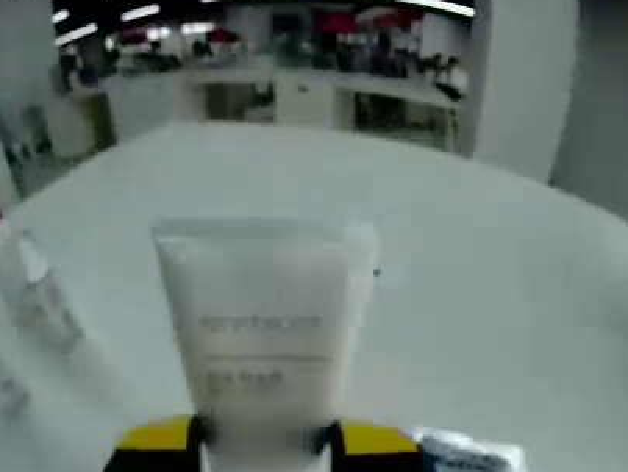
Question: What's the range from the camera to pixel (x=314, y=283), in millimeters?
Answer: 83 millimeters

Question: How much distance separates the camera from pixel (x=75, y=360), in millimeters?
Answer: 234 millimeters

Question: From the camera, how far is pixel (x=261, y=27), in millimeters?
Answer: 4192 millimeters

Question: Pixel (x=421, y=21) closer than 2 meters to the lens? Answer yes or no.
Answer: no

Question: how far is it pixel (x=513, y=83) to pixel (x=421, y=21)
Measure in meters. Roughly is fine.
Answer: 2.90 meters

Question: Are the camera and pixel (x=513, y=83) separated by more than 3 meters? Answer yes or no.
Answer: no

